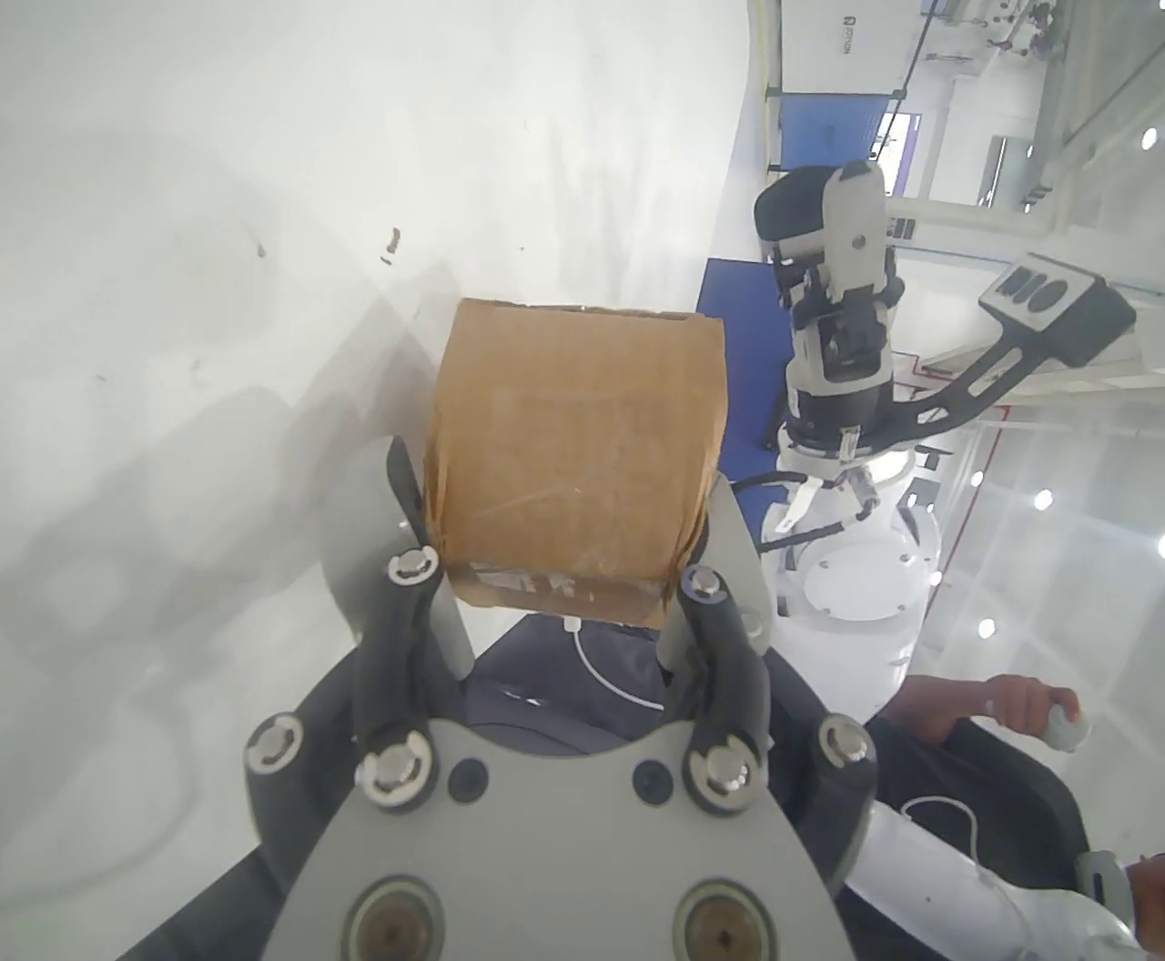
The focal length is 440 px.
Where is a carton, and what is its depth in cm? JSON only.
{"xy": [575, 453], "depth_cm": 11.0}
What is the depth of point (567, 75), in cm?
19.2
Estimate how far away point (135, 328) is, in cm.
8.5
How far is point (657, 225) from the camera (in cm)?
35.7
